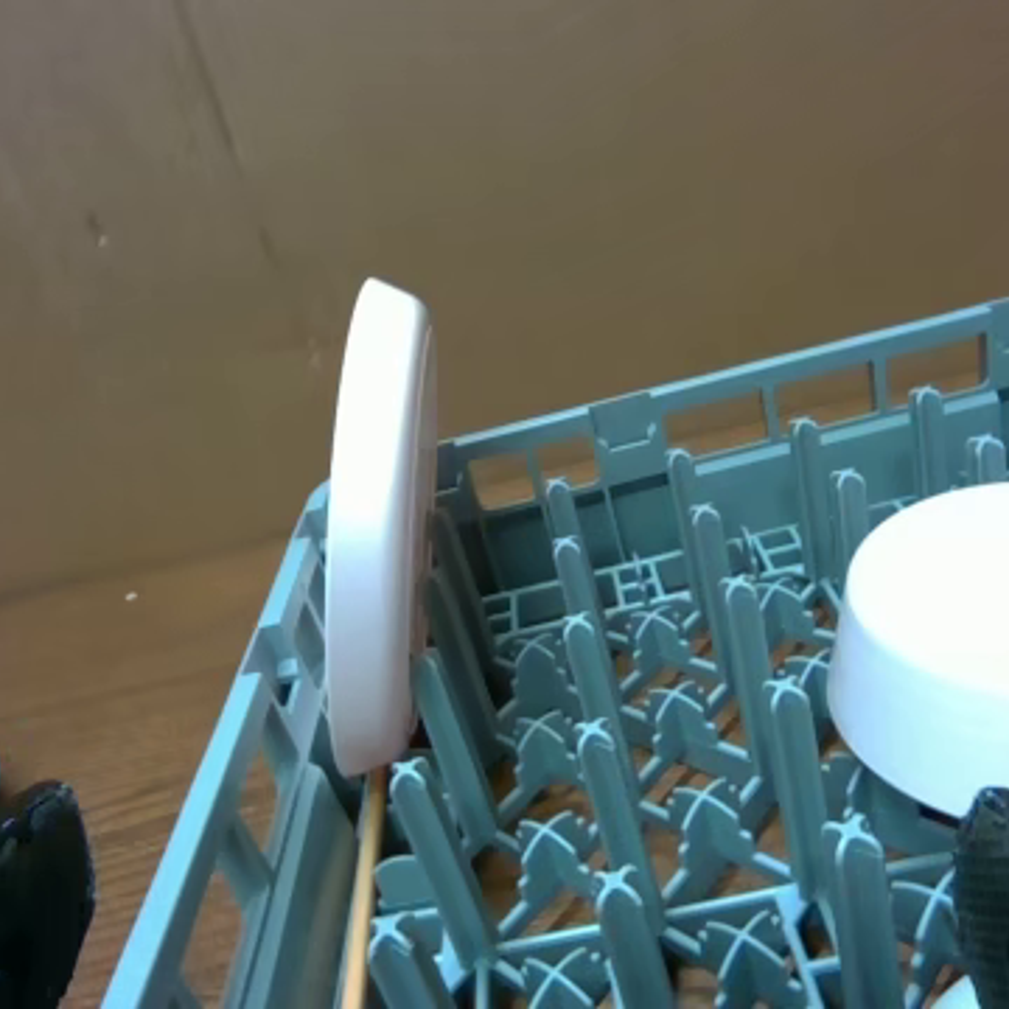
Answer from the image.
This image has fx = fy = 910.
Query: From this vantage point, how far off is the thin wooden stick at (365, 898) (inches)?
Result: Depth: 11.9 inches.
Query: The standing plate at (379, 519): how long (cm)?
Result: It's about 16.1 centimeters long.
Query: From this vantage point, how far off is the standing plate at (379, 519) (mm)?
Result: Depth: 262 millimeters.
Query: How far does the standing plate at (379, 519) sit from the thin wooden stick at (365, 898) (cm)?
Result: Somewhere around 13.4 centimeters.
